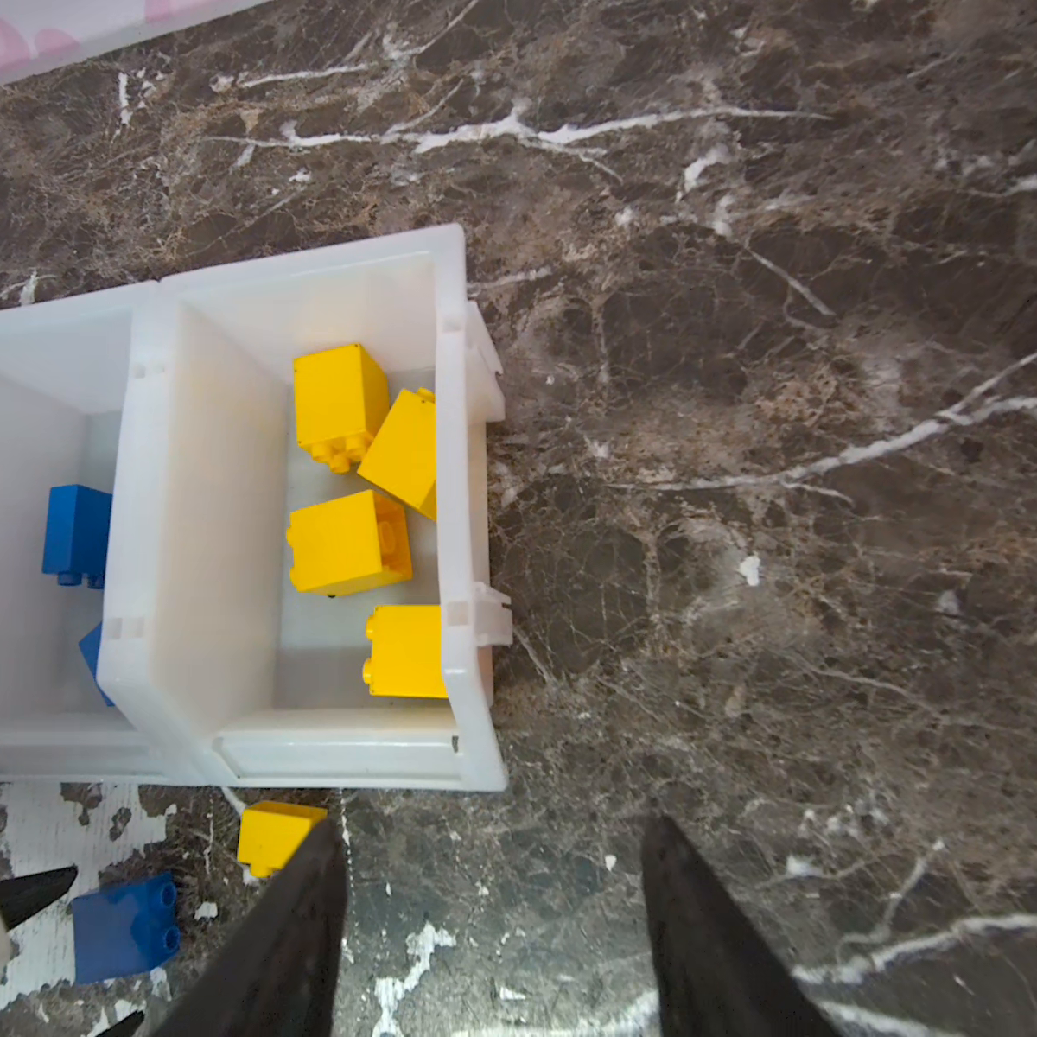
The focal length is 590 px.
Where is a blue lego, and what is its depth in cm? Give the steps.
Location: (128, 938)
Opposite edges: (74, 938), (174, 919)
Apparent size = √((174 - 74)² + (938 - 919)²) = 102 px
True size ≈ 4.2 cm
Distance = focal length · true size / apparent size = 590 · 4.2 / 102 = 24.3 cm
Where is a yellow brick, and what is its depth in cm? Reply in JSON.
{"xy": [404, 628], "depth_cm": 22.3}
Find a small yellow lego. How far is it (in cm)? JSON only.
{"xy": [341, 391], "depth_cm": 24.9}
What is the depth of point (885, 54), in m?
0.259
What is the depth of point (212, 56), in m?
0.355
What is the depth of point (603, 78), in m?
0.289
